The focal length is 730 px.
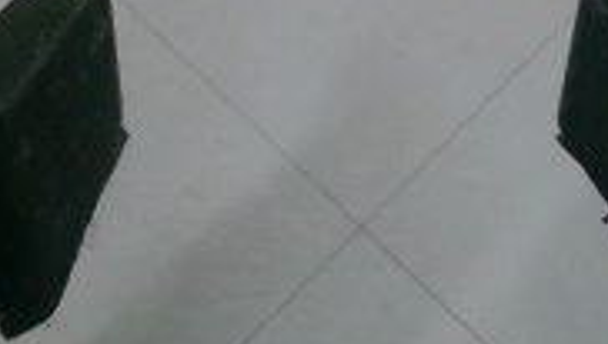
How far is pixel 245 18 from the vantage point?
16.4 cm

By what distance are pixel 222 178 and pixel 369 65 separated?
0.043m

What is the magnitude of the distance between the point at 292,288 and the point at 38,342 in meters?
0.046

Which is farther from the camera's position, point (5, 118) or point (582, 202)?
point (582, 202)

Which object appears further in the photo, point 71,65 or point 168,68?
point 168,68

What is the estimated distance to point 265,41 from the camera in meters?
0.162

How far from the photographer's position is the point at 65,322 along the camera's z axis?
0.131m

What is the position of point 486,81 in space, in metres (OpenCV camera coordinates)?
(0.041, -0.021, 0.163)

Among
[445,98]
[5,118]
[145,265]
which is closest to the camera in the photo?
[5,118]

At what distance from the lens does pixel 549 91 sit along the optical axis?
16.4cm

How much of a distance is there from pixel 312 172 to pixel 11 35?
7.6 cm

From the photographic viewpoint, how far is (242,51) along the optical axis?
0.160 m

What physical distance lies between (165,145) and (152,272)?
0.026 metres

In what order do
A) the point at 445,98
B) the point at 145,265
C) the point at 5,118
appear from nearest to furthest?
1. the point at 5,118
2. the point at 145,265
3. the point at 445,98

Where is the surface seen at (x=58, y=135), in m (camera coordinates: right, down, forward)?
(-0.029, -0.004, 0.085)

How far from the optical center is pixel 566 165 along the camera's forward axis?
6.13 inches

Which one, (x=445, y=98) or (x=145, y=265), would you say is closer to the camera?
(x=145, y=265)

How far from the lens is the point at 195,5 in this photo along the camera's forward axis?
0.538 feet

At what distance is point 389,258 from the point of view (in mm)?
143

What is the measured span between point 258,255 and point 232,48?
1.90 inches

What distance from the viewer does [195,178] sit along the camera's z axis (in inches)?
5.73

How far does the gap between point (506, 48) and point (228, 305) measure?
0.285ft

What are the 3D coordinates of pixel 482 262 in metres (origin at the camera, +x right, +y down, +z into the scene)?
(0.035, 0.017, 0.144)
